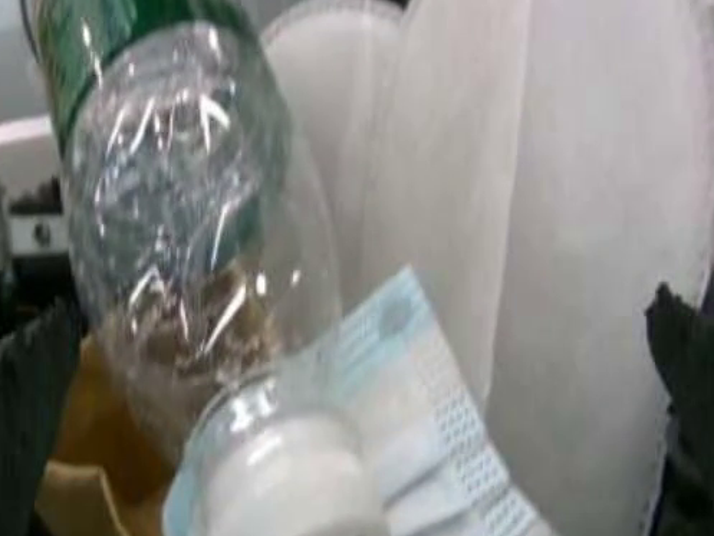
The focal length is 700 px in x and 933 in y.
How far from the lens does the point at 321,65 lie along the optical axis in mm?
242

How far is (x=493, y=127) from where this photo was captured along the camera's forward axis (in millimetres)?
205

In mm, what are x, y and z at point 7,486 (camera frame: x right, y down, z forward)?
(-51, 24, 96)

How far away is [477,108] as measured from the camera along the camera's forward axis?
8.19 inches

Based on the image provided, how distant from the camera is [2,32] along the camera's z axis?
0.727 m

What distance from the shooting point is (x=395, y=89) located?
0.230 meters

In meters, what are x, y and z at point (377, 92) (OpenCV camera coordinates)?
(0.006, -0.044, 0.238)

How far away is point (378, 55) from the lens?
0.239 metres

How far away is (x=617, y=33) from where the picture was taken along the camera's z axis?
195 mm

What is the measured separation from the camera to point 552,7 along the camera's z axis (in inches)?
7.81

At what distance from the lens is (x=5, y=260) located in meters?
0.193

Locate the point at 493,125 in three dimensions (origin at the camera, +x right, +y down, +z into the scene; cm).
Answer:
(3.8, -3.0, 20.5)
